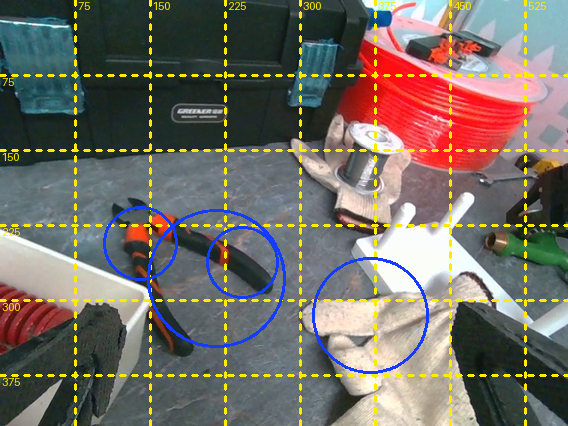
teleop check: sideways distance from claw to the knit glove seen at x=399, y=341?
right by 8.3 cm
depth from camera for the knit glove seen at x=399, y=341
around 26.6 cm
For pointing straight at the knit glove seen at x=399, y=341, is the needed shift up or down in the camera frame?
down
